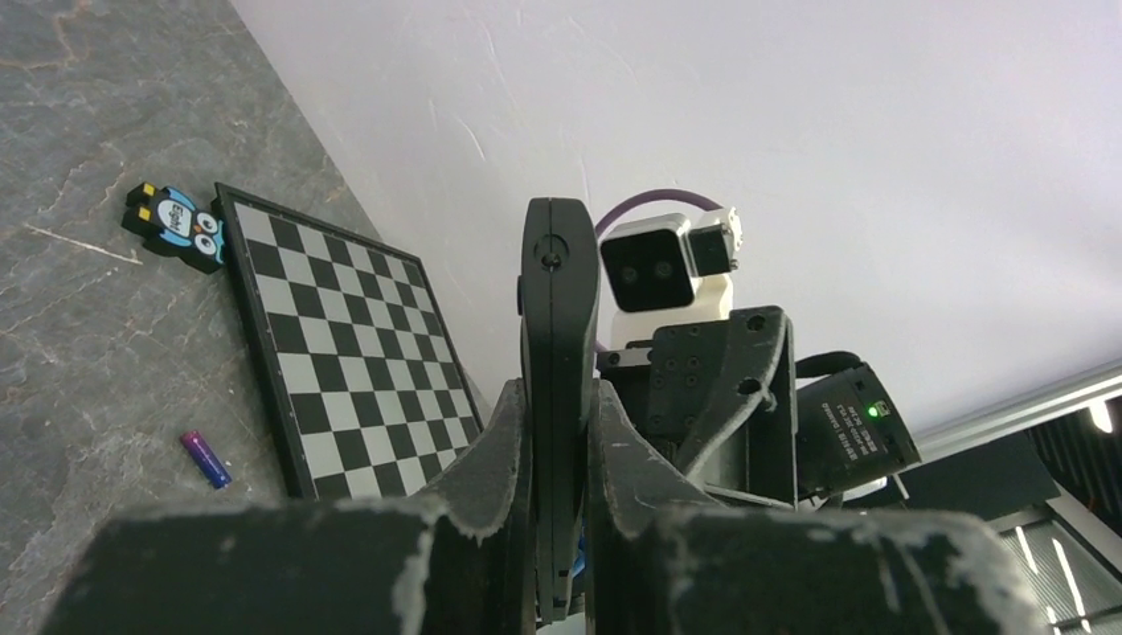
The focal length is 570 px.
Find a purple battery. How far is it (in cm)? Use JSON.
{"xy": [204, 457], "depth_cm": 38.0}
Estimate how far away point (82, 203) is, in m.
0.388
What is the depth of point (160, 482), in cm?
35.5
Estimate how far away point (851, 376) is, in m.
0.281
